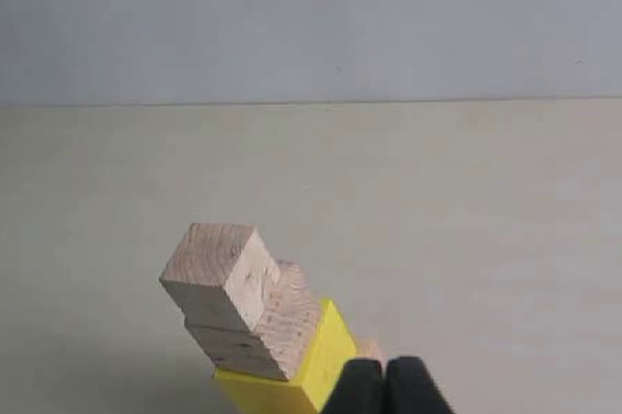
<question>Jaw opening for the grainy wood cube at (x=221, y=273)? (in cm)</question>
<answer>~5.3 cm</answer>
<question>What's the spatial distance between the grainy wood cube at (x=221, y=273) and the yellow cube at (x=289, y=404)? (in cm)</question>
<answer>~11.4 cm</answer>
<question>I want to know how far the yellow cube at (x=289, y=404) is from the camera. (in cm)</question>
<answer>~40.4 cm</answer>
